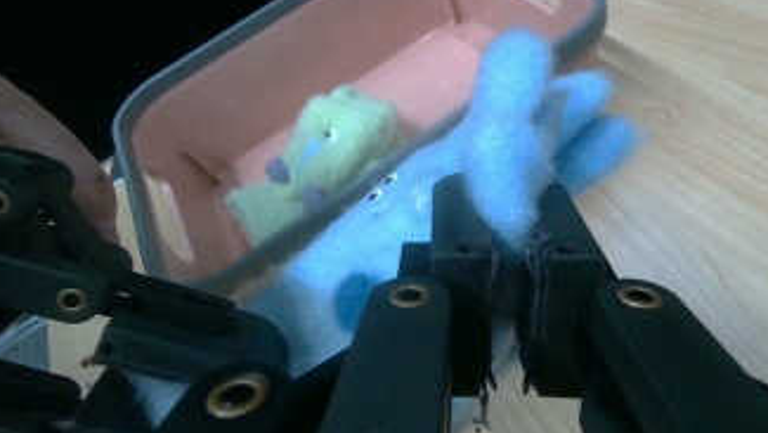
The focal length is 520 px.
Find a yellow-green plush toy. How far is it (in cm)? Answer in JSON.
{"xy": [348, 133], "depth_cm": 30.4}
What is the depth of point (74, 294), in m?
0.103
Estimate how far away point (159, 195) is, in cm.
34.7
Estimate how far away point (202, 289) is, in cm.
21.9
